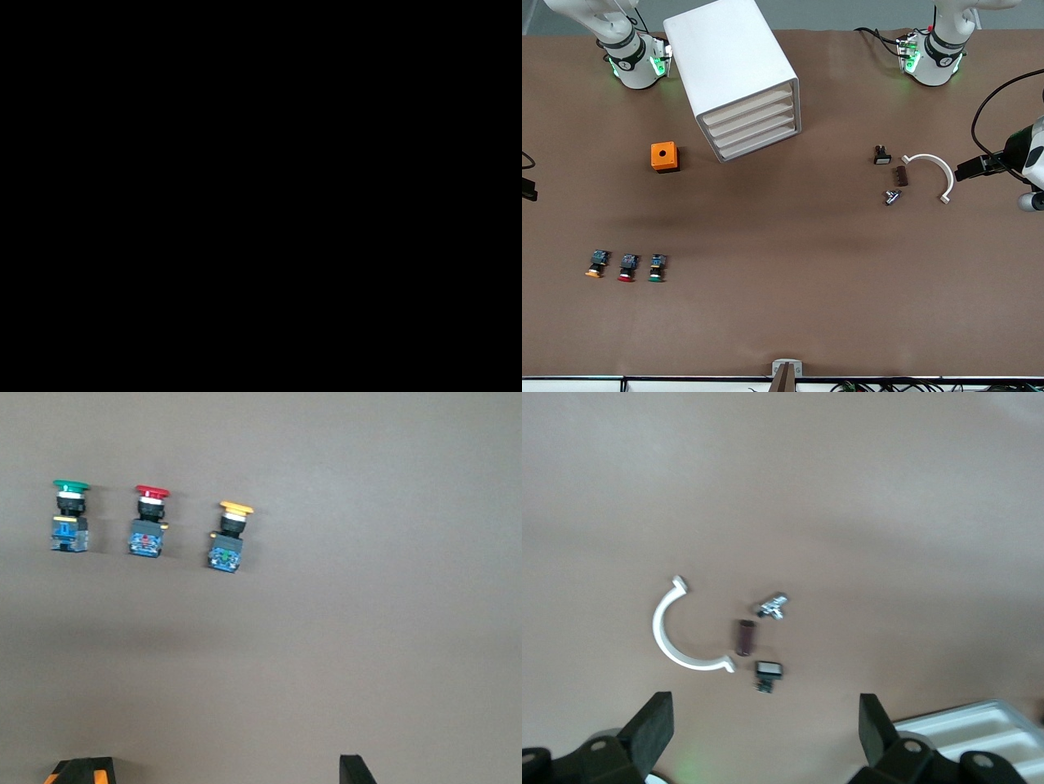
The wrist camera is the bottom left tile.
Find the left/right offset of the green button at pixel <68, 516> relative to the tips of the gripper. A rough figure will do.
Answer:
Left: 7 in
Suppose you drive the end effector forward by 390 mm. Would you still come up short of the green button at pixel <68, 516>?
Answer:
No
